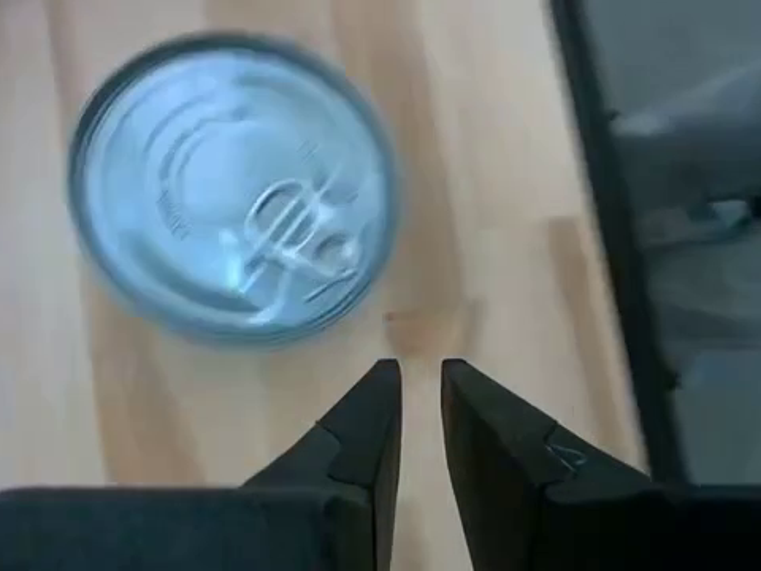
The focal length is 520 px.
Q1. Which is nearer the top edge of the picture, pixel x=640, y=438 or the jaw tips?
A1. The jaw tips are closer to the top edge than pixel x=640, y=438.

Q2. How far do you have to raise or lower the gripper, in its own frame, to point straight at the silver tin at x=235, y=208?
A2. Shift 3 cm up.

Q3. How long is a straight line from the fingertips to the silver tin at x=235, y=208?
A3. Close to 6 cm.

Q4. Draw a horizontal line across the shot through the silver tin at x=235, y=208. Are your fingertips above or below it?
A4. In the shot, the fingertips are below the silver tin at x=235, y=208.

